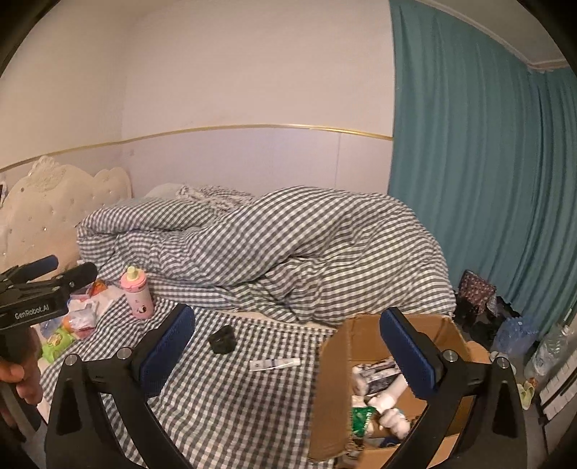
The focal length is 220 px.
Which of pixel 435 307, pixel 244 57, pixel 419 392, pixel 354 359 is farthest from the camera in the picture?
pixel 244 57

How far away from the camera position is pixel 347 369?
30.2 centimetres

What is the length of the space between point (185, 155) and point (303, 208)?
4.024ft

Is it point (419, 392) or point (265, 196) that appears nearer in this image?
point (419, 392)

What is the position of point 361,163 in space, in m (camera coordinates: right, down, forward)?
(0.440, -0.471, 1.236)

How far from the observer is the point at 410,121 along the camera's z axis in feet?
3.623

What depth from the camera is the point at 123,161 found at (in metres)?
1.434

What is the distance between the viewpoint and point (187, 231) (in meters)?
0.680

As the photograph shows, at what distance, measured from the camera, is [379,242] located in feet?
1.842

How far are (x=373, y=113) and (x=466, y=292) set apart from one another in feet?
5.250

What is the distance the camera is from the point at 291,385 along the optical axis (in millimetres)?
404

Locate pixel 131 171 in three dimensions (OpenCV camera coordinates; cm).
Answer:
(-131.4, -59.3, 145.6)

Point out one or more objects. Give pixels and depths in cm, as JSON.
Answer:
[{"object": "white tube", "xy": [275, 364], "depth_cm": 45.0}, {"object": "brown cardboard box", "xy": [335, 346], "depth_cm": 38.7}, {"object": "pink bottle", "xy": [137, 296], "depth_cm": 51.5}]

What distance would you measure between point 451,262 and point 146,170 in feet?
8.473

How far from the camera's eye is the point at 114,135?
1272 mm

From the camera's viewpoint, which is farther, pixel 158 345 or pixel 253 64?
pixel 253 64

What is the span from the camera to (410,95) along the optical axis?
1.026 metres

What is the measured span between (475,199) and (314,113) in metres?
1.336
